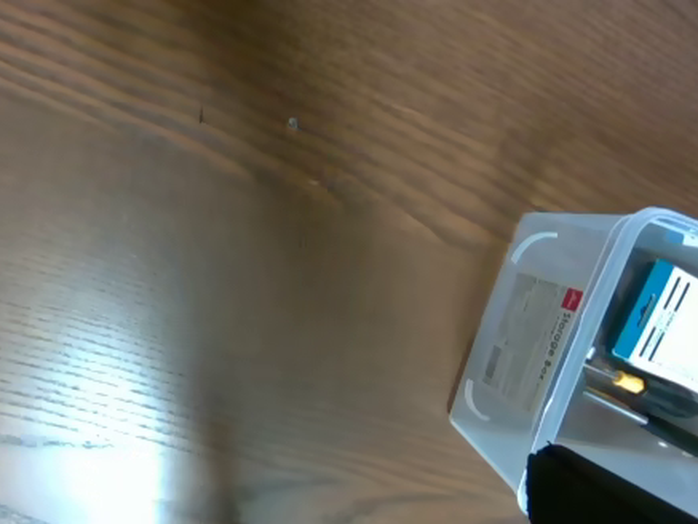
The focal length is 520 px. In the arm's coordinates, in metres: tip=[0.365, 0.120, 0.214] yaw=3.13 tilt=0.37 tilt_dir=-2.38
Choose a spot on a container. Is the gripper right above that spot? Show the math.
Container: at (575, 254)
Spot straight below the gripper: (178, 271)
Error right in the image ≈ 0.222 m
Error up in the image ≈ 0.014 m
Image right, in the arm's axes = (cos(yaw), sin(yaw)) = (cos(3.13), sin(3.13)) = (-1.000, 0.012)
Image up, in the arm's axes = (-sin(yaw), cos(yaw)) = (-0.012, -1.000)
Move = error right × image right + error up × image up = 0.222 × (-1.000, 0.012) + 0.014 × (-0.012, -1.000) = (-0.222, -0.011) m
New position = tip + move = (0.365, 0.120) + (-0.222, -0.011) = (0.143, 0.109) m
Length of the move = √((-0.222)² + (-0.011)²) = 0.222 m
Lined up (within 0.02 m)? 0.222 ≥ 0.02, so no
